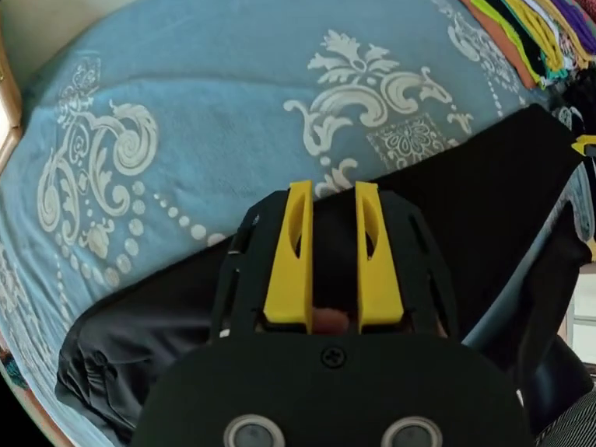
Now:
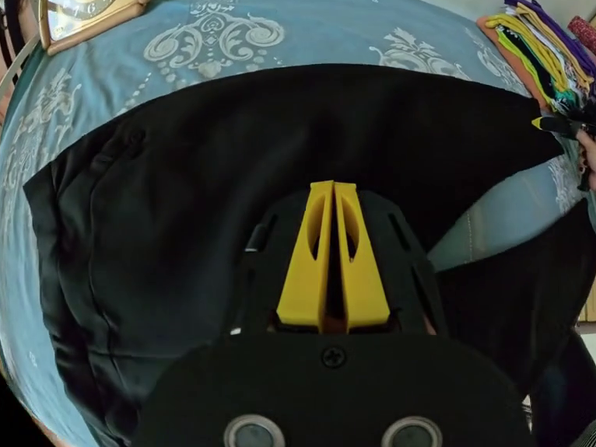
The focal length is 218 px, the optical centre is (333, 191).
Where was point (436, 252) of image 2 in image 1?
hidden
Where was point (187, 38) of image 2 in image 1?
[62, 182]
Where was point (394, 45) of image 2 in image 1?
[326, 78]
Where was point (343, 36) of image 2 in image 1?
[241, 98]
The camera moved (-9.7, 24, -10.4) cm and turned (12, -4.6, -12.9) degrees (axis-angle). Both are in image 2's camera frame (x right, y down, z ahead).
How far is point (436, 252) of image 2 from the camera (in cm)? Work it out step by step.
Match in image 1: hidden, so can't triangulate
Depth: about 26.7 cm
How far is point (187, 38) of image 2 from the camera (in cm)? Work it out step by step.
Match in image 1: (62, 182)
Lens distortion: too large to triangulate
Depth: about 31.2 cm
